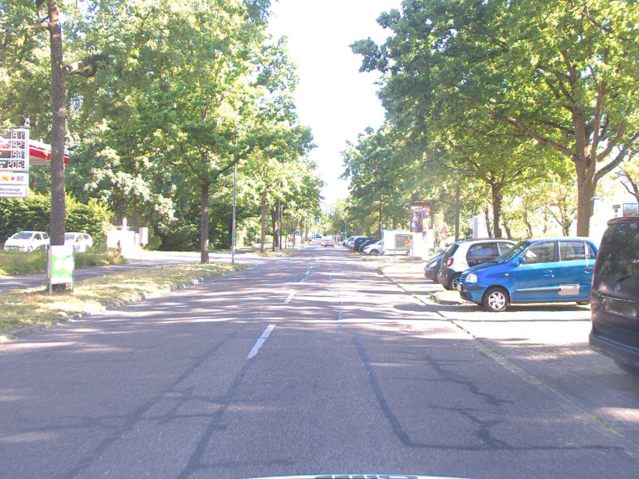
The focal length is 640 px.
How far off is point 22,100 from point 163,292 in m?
6.98

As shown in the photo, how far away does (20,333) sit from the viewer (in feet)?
35.7

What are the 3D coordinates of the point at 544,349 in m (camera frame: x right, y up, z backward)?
(3.23, -1.50, -9.17)

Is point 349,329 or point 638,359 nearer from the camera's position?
point 638,359

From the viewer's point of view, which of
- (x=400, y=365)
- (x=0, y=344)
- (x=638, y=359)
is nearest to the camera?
(x=638, y=359)

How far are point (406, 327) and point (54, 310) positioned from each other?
7.32 m

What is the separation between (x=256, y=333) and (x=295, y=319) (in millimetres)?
1965

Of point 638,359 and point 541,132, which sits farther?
point 541,132

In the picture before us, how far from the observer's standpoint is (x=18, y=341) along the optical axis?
10.7 meters

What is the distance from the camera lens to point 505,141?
103 ft

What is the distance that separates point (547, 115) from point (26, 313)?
824 inches

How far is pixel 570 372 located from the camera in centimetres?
759

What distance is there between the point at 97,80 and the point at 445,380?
15751 millimetres

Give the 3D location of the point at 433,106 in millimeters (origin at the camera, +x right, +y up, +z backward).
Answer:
(4958, 5533, -28055)

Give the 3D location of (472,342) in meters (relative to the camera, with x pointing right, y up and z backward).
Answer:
(2.33, -1.49, -9.77)

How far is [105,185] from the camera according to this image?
54480mm

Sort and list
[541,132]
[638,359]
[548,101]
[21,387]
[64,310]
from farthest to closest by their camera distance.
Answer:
[541,132], [548,101], [64,310], [21,387], [638,359]

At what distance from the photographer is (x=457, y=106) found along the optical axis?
27700 millimetres

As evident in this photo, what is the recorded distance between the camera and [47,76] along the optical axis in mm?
18309

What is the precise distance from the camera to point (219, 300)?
16496mm

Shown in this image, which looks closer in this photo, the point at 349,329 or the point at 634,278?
the point at 634,278

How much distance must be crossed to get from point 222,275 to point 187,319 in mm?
17206

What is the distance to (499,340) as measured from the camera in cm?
996
